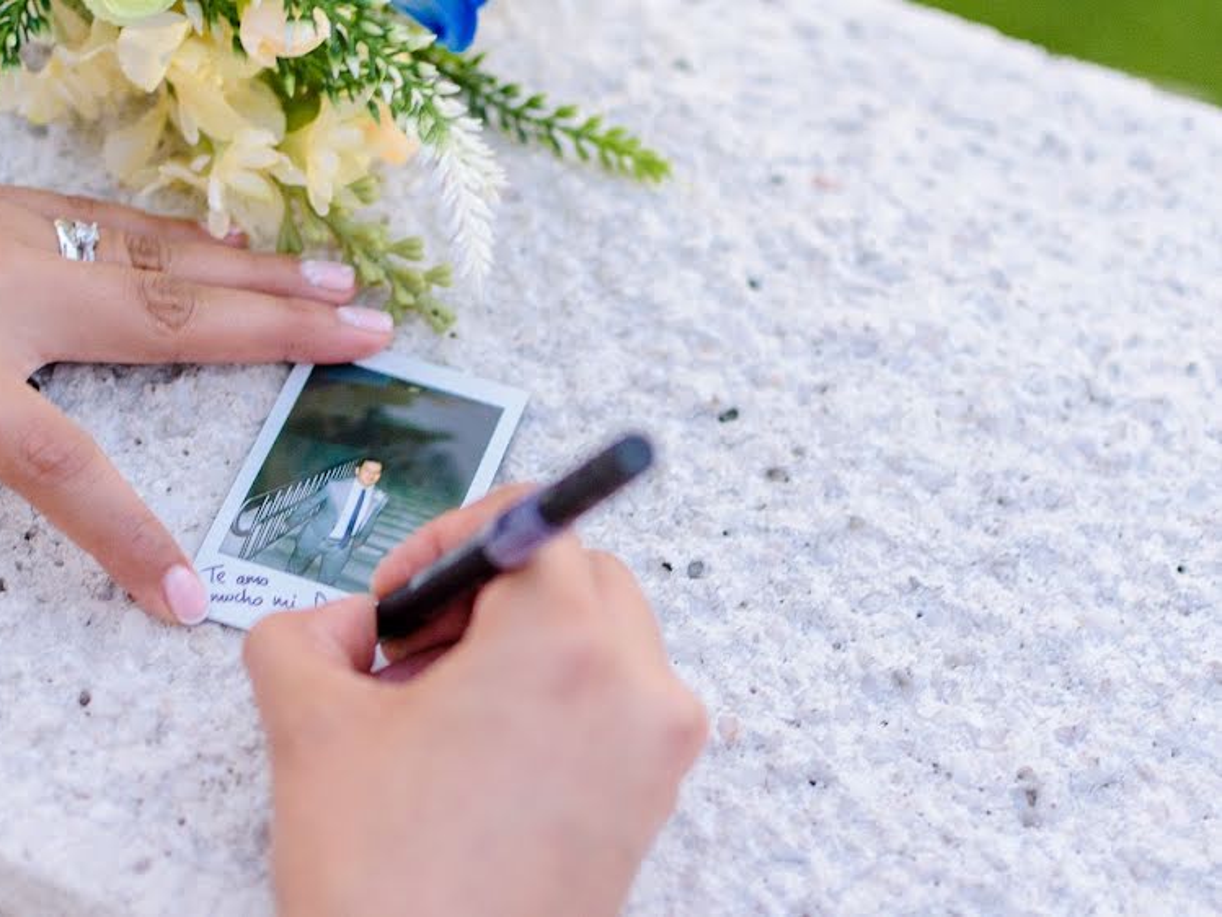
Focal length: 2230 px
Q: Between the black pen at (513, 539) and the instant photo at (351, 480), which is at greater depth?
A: That's the instant photo.
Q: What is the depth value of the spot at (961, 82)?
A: Maybe 64.4 centimetres.
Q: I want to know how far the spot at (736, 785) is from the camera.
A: 51.0 centimetres from the camera.
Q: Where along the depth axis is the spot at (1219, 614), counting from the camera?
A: Roughly 54.3 centimetres.
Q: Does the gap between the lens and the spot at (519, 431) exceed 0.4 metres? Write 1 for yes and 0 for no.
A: 1
